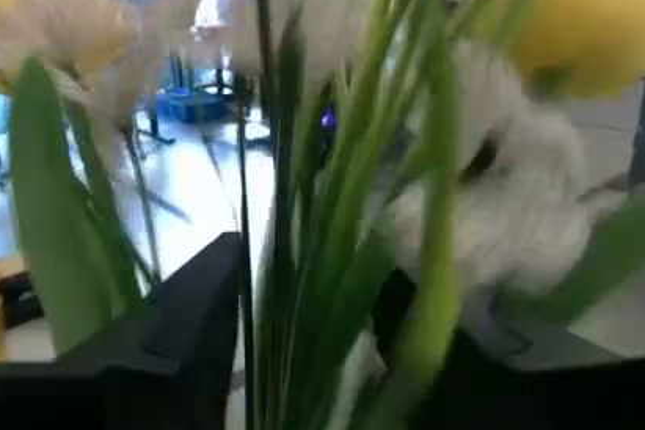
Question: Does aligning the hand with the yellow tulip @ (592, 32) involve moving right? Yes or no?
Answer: Yes

